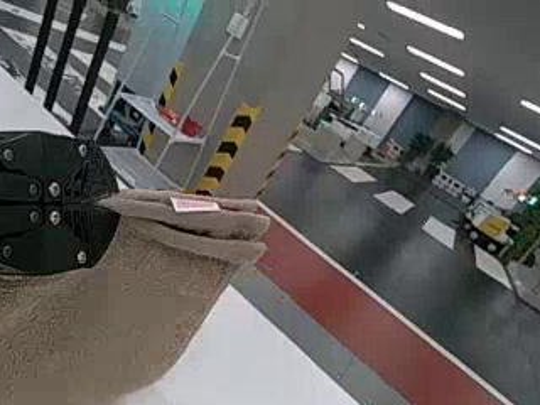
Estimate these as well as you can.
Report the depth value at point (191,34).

The camera is 94.2 inches from point (191,34).

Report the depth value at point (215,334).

The camera is 16.9 inches from point (215,334).

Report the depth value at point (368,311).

The camera is 101.6 inches from point (368,311).

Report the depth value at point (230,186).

The camera is 102.8 inches from point (230,186).

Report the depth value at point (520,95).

The camera is 249.9 inches from point (520,95).

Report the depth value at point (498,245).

The camera is 296.8 inches from point (498,245).

